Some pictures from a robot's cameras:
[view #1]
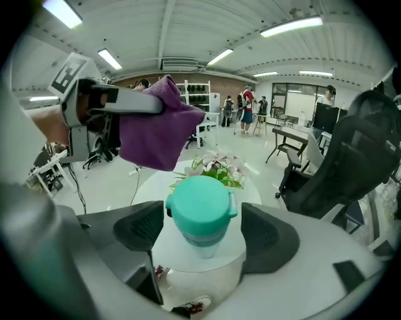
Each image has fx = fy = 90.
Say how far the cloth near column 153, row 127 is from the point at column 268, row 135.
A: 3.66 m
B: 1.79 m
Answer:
A: 3.66 m
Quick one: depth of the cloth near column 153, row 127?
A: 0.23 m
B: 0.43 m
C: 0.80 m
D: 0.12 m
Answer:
D: 0.12 m
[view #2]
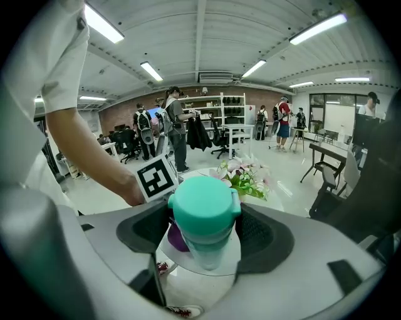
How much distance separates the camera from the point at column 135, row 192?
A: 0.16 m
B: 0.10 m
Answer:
A: 0.16 m
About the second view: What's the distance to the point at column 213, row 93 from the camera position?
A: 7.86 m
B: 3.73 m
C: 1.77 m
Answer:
B: 3.73 m
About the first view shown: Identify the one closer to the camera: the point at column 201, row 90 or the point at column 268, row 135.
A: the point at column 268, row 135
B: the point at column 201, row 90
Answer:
A: the point at column 268, row 135
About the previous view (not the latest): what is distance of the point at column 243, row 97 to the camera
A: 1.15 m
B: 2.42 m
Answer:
B: 2.42 m
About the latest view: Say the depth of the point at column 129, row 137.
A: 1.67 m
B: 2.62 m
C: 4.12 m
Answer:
B: 2.62 m
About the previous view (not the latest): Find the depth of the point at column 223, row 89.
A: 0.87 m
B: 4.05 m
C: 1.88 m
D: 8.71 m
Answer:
B: 4.05 m
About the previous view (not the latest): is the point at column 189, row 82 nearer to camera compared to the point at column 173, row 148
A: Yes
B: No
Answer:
B: No
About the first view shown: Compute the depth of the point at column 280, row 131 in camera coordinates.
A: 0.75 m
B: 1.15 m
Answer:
B: 1.15 m
